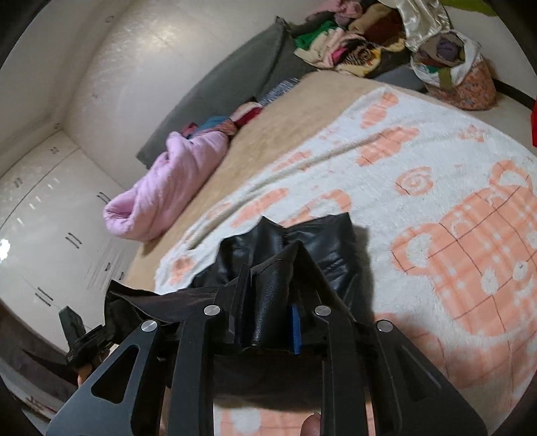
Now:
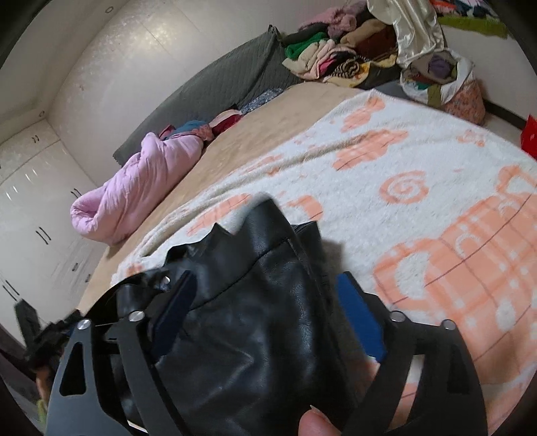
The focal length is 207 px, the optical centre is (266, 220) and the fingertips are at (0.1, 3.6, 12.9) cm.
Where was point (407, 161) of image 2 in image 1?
[417, 157]
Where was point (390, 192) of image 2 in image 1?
[403, 186]
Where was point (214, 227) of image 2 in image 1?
[262, 220]
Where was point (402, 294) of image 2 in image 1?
[411, 264]
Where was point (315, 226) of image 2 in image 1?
[348, 216]
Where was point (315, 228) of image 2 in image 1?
[348, 218]
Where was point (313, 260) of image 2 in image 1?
[347, 242]
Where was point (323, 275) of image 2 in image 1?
[355, 252]
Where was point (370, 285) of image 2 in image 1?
[389, 258]
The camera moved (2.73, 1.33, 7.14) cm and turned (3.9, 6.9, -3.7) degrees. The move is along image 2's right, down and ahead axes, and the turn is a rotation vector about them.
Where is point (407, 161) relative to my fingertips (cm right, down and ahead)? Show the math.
Match in image 1: (417, 157)
Lens distortion: too large to triangulate
Estimated depth ≈ 23.4 cm
Right of the camera ≈ 19.9 cm
Down from the camera ≈ -8.3 cm
Offset = (right, down, depth) − fingertips = (19.9, -8.3, 23.4) − (0.1, 3.6, 12.9) = (19.8, -11.9, 10.5) cm
Between the fingers? no
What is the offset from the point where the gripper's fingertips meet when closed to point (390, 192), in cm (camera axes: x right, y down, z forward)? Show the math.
Match in image 1: (403, 186)
Lens distortion: too large to triangulate
Estimated depth ≈ 22.0 cm
Right of the camera ≈ 15.2 cm
Down from the camera ≈ -3.4 cm
Offset = (right, down, depth) − fingertips = (15.2, -3.4, 22.0) − (0.1, 3.6, 12.9) = (15.1, -7.0, 9.1) cm
Between the fingers? no
